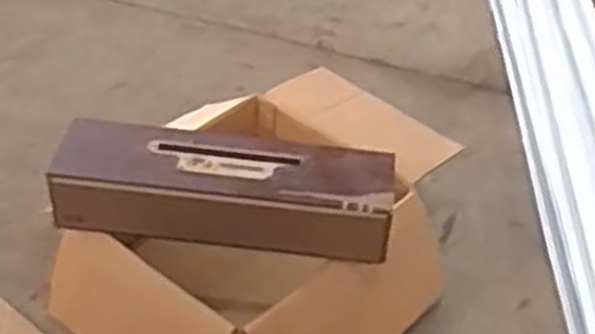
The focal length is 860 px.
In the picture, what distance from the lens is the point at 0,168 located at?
126.8 cm

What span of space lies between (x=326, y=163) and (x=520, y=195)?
16.33 inches

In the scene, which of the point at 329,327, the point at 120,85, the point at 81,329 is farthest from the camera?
the point at 120,85

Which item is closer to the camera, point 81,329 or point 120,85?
point 81,329

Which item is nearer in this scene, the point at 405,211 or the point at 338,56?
the point at 405,211

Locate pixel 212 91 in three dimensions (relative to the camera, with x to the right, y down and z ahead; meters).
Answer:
(-0.139, -0.126, 1.424)

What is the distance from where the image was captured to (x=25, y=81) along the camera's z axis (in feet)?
4.621

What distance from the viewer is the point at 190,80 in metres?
1.434

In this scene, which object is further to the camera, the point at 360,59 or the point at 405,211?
the point at 360,59

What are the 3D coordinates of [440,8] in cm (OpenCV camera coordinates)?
(27.9, -31.0, 164.7)

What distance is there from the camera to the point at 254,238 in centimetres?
98.0

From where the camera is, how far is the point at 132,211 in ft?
3.184

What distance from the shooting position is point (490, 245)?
119.6cm

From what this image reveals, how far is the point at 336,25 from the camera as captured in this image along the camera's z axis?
161.3 centimetres

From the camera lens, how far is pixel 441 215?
123.0cm

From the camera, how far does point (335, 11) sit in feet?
5.373

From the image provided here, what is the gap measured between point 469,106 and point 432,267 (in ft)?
1.495

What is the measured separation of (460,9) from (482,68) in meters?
0.185

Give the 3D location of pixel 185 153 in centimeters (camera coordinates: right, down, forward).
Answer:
(-12.5, -1.6, 98.0)

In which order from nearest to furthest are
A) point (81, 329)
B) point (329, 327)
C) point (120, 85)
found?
point (329, 327), point (81, 329), point (120, 85)

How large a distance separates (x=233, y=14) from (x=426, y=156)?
608mm

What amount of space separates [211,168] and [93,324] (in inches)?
9.20

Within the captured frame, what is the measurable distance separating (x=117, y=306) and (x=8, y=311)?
172 millimetres
